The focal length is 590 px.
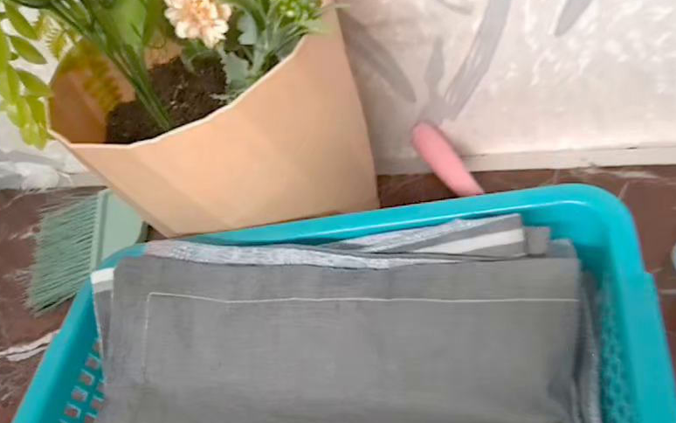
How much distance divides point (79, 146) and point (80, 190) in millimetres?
361

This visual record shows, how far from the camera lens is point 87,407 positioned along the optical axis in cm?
39.6

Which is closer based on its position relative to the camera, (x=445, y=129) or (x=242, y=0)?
(x=242, y=0)

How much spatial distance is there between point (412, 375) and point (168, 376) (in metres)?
0.153

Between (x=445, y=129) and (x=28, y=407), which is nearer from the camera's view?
(x=28, y=407)

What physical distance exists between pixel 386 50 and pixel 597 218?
0.267 m

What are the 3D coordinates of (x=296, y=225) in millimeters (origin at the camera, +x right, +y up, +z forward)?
(-24, -10, 393)

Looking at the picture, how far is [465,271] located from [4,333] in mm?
483

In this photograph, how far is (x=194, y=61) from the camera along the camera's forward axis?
452 mm

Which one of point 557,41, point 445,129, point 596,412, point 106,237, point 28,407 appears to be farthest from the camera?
point 106,237

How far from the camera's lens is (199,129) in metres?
0.360

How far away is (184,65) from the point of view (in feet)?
1.527

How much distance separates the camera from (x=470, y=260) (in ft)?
1.079

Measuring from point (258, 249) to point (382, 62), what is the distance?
221 mm

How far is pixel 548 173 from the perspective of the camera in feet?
1.571

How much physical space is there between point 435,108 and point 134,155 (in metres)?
0.272

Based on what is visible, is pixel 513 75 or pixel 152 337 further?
pixel 513 75

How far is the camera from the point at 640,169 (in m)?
0.441

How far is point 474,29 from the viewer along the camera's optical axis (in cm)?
47.7

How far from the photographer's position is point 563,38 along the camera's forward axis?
0.455m

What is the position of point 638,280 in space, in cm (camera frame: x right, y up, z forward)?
(15.1, -3.2, 27.4)

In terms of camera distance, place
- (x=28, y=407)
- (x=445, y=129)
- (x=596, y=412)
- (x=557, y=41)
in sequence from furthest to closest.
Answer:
1. (x=445, y=129)
2. (x=557, y=41)
3. (x=28, y=407)
4. (x=596, y=412)

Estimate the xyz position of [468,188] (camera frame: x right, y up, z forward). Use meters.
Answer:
(0.113, 0.017, 0.488)
